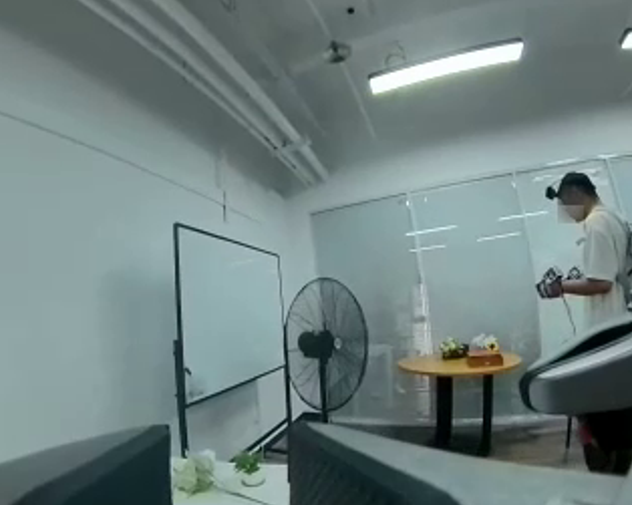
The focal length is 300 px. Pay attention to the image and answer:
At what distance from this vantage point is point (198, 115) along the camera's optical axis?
217.6 cm

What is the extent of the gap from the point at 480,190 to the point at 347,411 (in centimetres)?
252.0

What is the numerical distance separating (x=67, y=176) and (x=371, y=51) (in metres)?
2.747

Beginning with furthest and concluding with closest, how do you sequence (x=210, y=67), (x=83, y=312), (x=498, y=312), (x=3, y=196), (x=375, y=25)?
(x=498, y=312), (x=375, y=25), (x=210, y=67), (x=83, y=312), (x=3, y=196)

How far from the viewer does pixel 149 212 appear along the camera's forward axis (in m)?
1.525

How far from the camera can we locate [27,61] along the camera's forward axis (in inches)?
34.46

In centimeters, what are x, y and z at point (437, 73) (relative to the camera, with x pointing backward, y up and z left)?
(-211.0, 128.1, -93.4)

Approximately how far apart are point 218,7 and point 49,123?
1.338 m

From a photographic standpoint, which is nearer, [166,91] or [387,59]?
[166,91]

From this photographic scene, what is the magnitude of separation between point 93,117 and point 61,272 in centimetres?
86.0

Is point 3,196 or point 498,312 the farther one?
point 498,312

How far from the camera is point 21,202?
82.1 cm

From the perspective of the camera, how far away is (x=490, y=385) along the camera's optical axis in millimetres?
2191

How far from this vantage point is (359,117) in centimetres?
342.3

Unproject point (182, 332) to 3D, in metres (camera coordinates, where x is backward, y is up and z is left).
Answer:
(-1.224, -0.362, 0.583)

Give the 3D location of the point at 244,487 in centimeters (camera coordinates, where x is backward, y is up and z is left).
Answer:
(-65.9, -62.6, 15.3)

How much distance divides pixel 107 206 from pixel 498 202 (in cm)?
321.0

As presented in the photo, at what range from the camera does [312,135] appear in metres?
3.551

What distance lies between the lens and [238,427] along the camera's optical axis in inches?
74.87

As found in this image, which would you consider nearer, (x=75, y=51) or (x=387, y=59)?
(x=75, y=51)

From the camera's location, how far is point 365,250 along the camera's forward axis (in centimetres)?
318.8

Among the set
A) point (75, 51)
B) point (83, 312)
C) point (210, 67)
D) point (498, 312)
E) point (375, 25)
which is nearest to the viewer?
point (83, 312)

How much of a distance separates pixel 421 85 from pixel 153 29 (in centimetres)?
291.9
